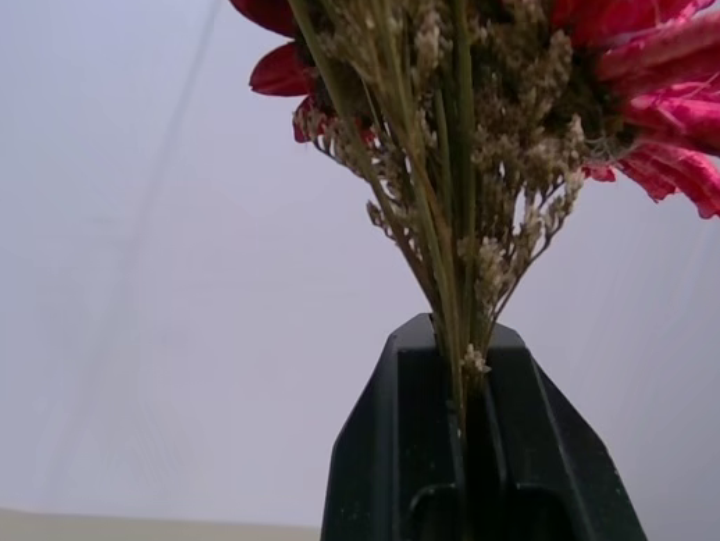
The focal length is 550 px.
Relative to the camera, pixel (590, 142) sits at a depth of 8 centimetres.
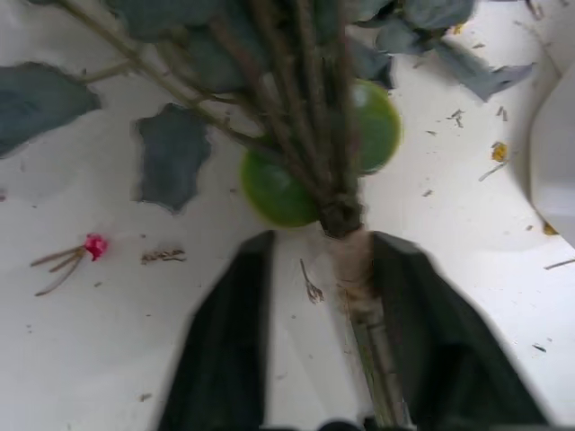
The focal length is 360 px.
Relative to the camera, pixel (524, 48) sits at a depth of 13 centimetres.
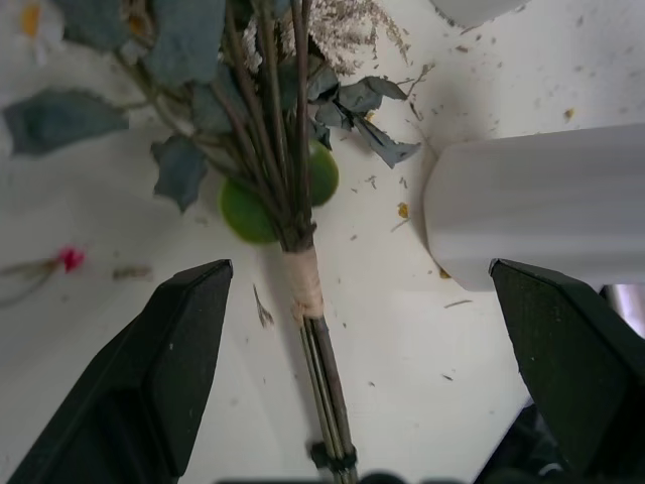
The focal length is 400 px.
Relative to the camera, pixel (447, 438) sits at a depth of 22 centimetres.
